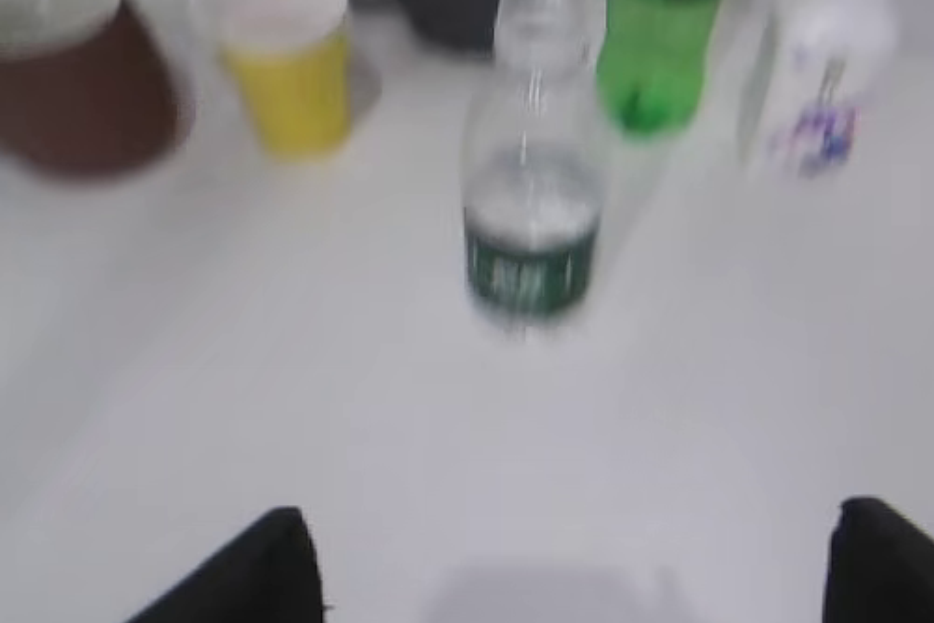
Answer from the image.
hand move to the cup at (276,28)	left 14 cm, up 4 cm, forward 38 cm
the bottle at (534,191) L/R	left
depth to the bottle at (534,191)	33 cm
